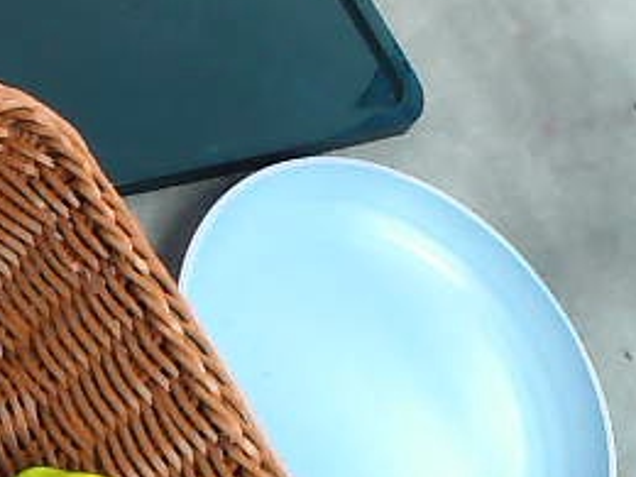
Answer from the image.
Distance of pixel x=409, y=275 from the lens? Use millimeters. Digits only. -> 487
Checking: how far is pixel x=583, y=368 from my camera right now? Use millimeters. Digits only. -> 480
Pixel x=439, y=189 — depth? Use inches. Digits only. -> 21.0
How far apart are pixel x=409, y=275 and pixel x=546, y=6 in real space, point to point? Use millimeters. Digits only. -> 263
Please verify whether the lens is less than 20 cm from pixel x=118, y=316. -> no
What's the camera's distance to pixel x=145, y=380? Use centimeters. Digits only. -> 33.4
